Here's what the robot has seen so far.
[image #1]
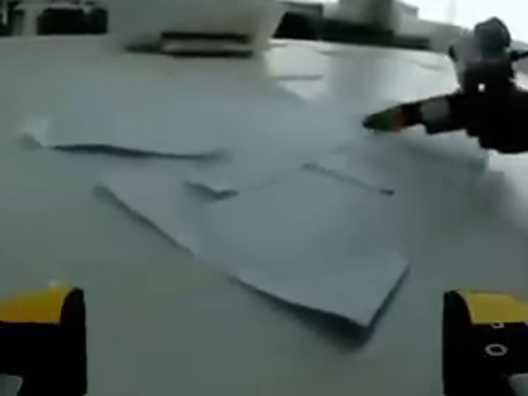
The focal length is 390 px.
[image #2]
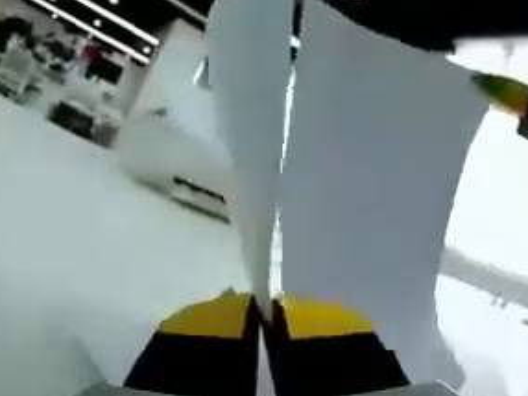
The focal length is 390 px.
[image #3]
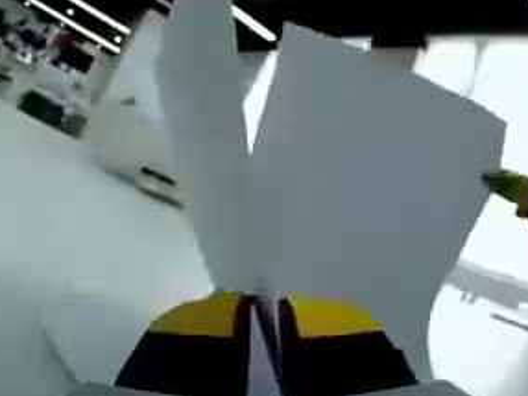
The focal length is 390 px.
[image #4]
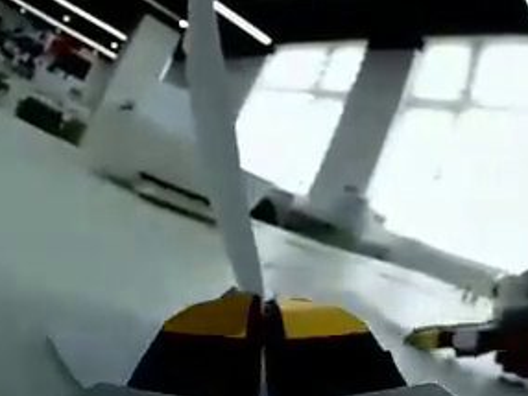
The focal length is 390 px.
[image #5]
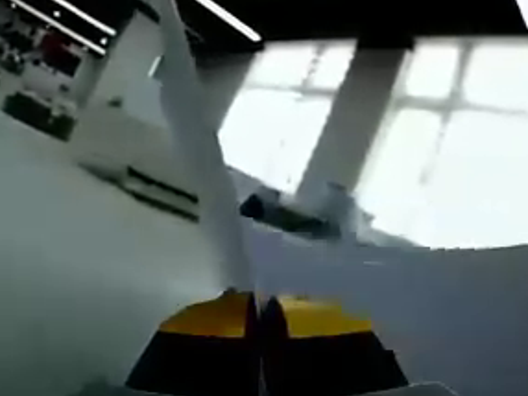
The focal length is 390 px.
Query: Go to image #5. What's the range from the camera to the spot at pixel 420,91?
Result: 306.3cm
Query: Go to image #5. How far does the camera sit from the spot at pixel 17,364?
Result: 14.1cm
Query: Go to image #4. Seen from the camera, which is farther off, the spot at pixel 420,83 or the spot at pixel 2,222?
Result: the spot at pixel 420,83
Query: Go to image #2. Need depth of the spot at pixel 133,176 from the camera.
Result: 82.7cm
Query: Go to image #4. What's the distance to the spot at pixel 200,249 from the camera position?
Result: 57.5cm
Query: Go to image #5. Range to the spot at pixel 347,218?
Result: 263.6cm
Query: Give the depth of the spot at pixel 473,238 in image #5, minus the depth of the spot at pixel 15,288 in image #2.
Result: 219.5cm
